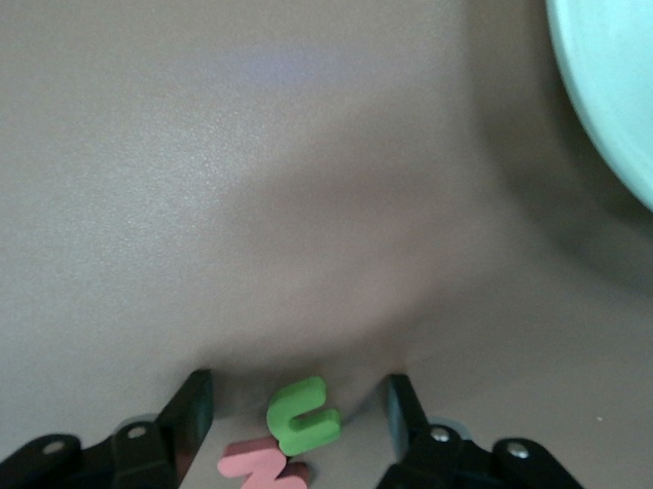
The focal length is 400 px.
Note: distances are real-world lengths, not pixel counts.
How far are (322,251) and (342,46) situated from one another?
0.069 m

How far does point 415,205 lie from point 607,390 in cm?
10.2

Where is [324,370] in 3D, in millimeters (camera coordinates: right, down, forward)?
(-1, 47, 150)

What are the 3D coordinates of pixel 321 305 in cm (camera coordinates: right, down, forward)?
(-0.2, 2.2, 14.6)

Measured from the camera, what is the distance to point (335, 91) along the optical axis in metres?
0.134

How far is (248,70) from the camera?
0.133m

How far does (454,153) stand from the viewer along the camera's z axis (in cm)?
13.6

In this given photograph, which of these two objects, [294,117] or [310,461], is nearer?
[294,117]

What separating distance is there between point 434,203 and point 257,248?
6.4 cm

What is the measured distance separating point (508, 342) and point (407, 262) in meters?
0.049

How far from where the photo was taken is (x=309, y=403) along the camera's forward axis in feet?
0.481

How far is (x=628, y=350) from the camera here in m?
0.146

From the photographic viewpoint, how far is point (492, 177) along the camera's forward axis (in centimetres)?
13.6

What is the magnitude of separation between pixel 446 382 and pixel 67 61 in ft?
0.578

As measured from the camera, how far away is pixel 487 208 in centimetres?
13.8

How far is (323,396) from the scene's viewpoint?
14.6cm

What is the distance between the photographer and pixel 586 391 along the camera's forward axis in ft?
0.488

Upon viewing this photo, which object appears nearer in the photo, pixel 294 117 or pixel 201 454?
pixel 294 117

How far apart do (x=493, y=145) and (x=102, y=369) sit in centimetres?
16.5

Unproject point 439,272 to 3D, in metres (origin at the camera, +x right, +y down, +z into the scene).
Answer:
(0.041, 0.010, 0.143)
